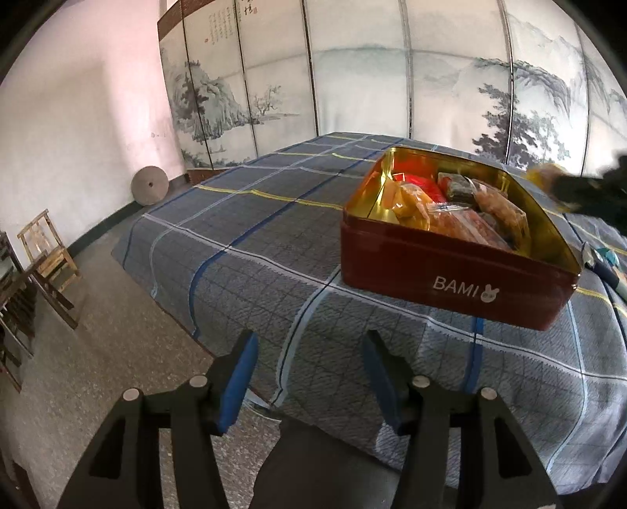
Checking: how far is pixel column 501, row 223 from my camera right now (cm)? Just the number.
16.4
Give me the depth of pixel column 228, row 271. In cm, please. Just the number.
18.6
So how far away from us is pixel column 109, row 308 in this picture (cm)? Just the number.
110.6
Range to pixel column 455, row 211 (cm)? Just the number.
18.1
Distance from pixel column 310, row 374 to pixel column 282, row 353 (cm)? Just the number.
2.1
